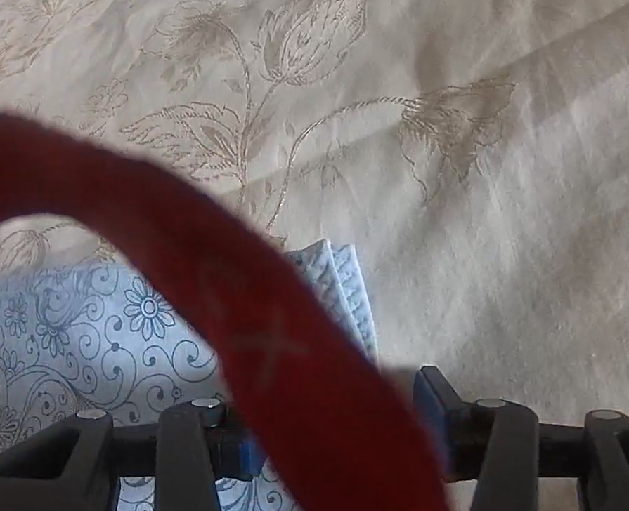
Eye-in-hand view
distance from camera to the surface at (551,92) (mm) ... 151
the surface at (404,140) or the surface at (67,21) farther away ... surface at (67,21)
the surface at (199,370) camera range (mm) ... 173
sensor-to-surface at (29,420) distance (mm) ... 175
3D dist the surface at (551,92) to the surface at (449,250) (mm) ... 62
the surface at (557,372) range from camera (mm) ... 136
